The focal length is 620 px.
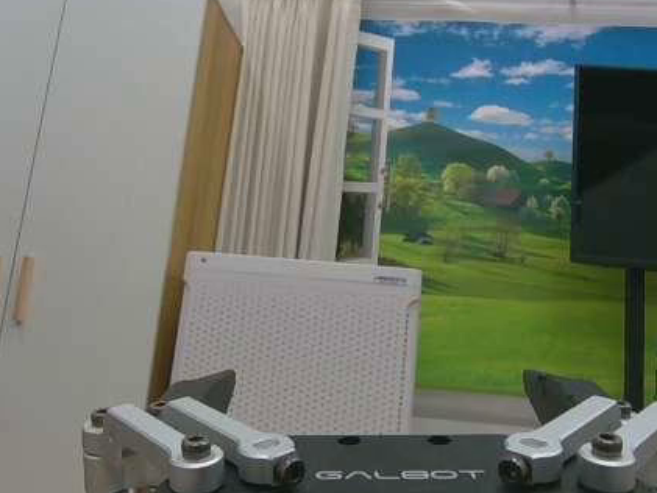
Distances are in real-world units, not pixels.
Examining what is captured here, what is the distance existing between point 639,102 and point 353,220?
904 mm

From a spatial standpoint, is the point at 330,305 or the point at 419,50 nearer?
the point at 330,305

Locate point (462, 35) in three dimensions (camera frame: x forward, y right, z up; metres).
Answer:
(2.062, 0.458, 0.720)

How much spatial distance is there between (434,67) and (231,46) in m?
0.679

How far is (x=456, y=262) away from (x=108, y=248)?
1.025m

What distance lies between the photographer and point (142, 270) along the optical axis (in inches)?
59.78

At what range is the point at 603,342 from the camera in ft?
5.967

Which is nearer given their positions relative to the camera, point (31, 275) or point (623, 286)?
point (31, 275)

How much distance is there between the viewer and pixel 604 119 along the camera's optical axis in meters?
1.659

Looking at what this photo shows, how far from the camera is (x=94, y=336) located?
150.3 centimetres

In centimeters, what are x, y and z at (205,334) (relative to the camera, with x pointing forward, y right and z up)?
(143.8, -28.4, -20.5)

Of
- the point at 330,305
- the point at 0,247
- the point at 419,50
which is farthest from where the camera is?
the point at 419,50

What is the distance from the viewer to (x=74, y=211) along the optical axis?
1570 millimetres

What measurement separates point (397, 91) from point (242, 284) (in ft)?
3.169

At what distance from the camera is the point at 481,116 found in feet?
6.564

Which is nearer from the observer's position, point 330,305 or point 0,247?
point 330,305

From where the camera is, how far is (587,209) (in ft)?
5.345

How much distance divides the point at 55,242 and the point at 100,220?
0.417 ft

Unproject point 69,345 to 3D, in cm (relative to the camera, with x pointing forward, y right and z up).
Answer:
(150.7, -62.7, -24.1)

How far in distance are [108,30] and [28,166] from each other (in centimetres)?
41.9

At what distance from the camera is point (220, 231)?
6.152 ft

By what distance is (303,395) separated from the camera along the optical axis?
1.383m

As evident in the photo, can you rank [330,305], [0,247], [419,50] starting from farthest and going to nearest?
[419,50] → [0,247] → [330,305]
